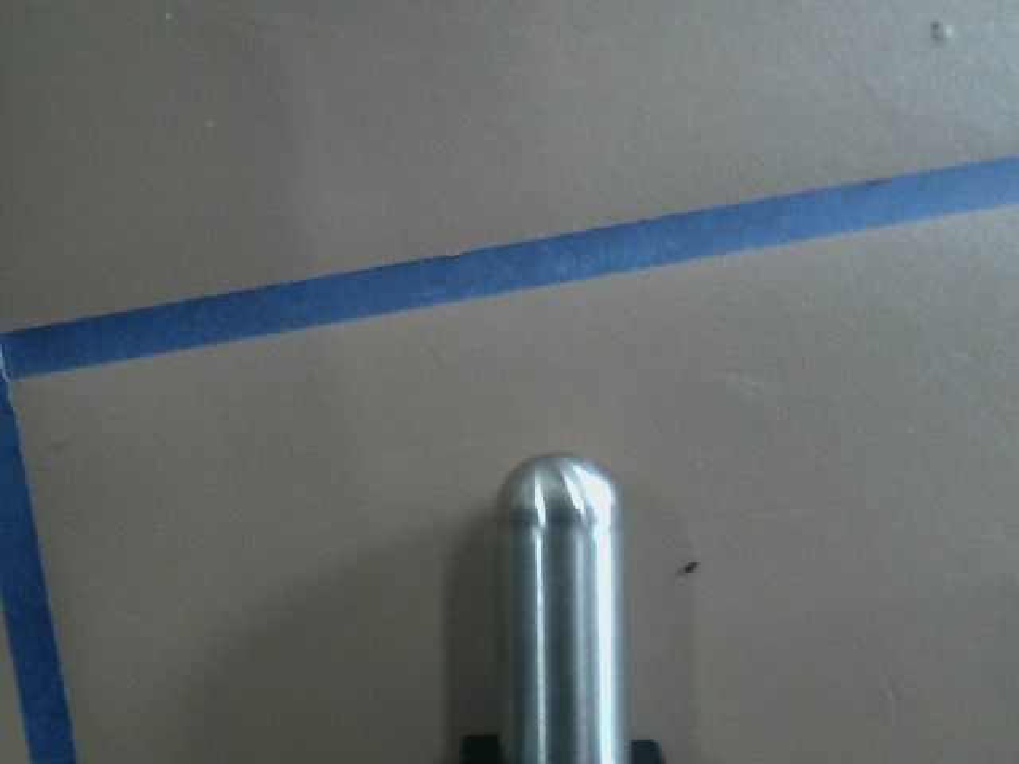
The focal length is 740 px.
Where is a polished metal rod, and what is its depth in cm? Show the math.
Location: (561, 524)
Opposite edges: (502, 609), (623, 608)
Apparent size = sqrt((623 - 502)^2 + (609 - 608)^2) = 121 px
Physical size: about 2.4 cm
Depth = focal length * physical size / apparent size = 740 * 2.4 / 121 = 14.7 cm
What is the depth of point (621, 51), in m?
0.153
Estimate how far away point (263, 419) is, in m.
0.153
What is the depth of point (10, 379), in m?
0.153
